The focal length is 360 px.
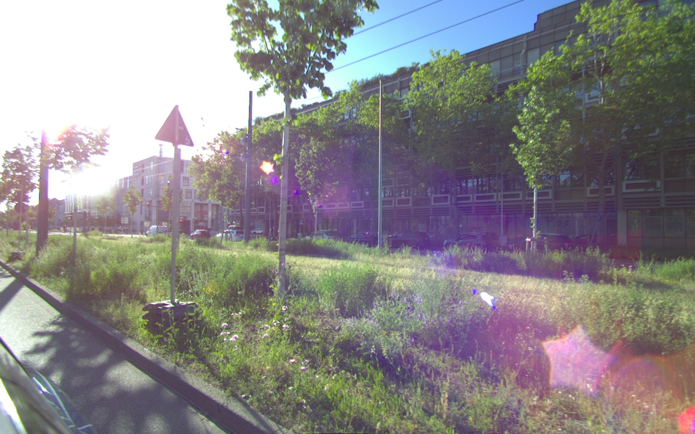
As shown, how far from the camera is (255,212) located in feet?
215

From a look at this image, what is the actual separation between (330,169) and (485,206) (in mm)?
23214

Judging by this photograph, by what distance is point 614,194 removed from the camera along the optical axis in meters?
30.1

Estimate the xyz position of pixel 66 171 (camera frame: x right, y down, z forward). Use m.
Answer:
(-9.05, -1.40, 11.85)

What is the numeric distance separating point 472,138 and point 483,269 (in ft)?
79.7

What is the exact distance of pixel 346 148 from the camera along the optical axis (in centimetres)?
3634

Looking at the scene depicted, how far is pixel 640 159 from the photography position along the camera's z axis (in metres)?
23.6

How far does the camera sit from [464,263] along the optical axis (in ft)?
39.8

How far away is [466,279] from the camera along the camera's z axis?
9126mm

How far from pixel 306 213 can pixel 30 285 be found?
157 ft

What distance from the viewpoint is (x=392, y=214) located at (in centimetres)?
4638

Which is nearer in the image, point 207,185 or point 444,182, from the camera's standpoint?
point 444,182

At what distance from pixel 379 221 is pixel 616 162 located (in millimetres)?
23481

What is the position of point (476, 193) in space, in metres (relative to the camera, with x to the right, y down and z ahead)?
(15.56, -2.50, 41.81)

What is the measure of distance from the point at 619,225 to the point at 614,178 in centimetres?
498

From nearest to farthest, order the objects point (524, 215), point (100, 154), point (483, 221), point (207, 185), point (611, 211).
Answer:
point (100, 154), point (611, 211), point (524, 215), point (483, 221), point (207, 185)

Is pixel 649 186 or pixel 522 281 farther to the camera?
pixel 649 186

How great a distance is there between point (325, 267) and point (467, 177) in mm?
31177

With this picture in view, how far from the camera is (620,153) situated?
82.6 feet

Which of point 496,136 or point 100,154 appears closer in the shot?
point 100,154

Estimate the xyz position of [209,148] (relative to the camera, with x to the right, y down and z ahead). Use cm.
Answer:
(-2078, -1033, 5668)

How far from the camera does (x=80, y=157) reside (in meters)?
11.7

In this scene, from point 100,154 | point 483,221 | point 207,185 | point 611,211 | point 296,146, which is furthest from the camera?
point 207,185
